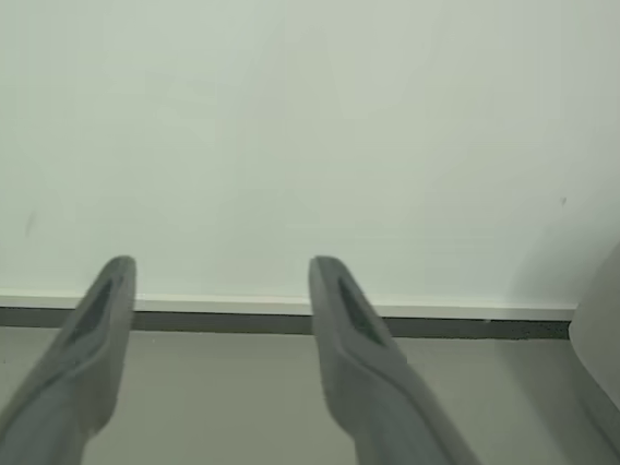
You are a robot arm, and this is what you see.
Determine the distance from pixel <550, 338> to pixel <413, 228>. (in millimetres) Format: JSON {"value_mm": 336}
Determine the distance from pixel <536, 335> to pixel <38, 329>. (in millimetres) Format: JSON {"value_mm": 799}
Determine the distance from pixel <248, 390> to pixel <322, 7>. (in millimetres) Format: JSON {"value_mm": 506}
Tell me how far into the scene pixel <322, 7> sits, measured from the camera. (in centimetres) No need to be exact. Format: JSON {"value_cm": 63}
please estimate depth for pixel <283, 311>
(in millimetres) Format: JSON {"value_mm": 802}
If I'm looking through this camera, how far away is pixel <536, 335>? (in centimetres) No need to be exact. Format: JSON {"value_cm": 92}
